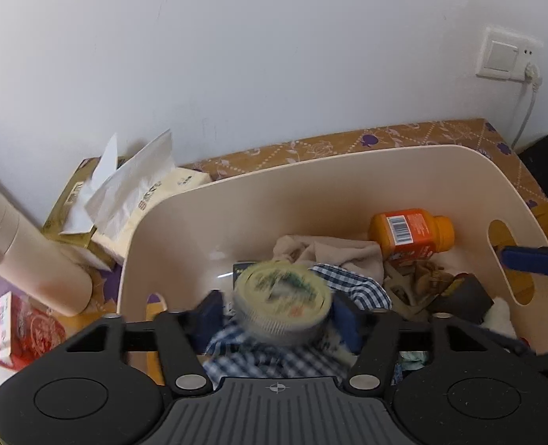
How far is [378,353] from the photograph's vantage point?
6.9 centimetres

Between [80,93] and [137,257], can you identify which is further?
[80,93]

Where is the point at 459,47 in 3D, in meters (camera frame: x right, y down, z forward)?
(0.266, -0.260, 0.305)

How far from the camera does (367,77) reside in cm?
34.5

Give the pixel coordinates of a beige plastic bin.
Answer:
[358,161]

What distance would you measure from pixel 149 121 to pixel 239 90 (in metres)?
0.125

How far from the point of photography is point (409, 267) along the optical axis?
0.251 meters

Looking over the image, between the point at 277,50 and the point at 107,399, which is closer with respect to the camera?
the point at 107,399

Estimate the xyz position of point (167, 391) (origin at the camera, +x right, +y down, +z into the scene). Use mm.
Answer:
(-26, 41, 59)

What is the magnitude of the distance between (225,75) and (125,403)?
1.137 feet

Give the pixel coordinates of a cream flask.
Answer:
(22, 252)

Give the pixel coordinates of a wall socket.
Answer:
(507, 54)

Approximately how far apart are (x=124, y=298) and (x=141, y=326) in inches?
4.47

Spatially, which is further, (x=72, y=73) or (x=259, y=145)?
(x=259, y=145)

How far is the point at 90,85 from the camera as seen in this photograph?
28.1cm

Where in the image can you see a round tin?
(283,303)

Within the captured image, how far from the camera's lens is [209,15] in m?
0.255

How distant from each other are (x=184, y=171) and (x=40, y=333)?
0.752 feet

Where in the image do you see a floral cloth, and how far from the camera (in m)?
(397, 134), 0.414 m

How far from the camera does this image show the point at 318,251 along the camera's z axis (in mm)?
239

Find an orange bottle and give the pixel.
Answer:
(413,232)

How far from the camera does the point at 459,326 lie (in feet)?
0.249

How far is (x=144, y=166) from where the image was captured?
27.7cm
